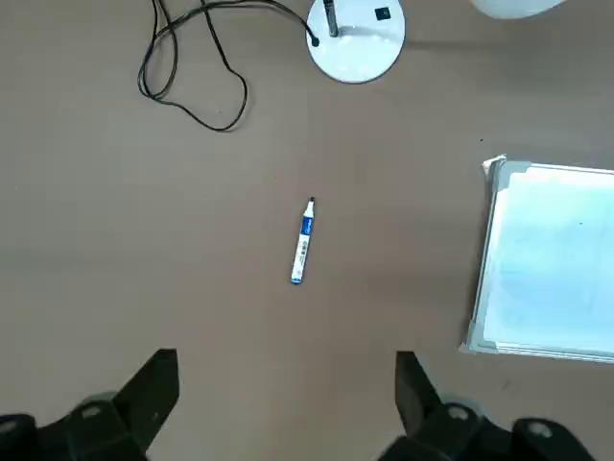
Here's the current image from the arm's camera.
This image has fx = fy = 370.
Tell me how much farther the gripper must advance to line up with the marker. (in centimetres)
~41.4 centimeters

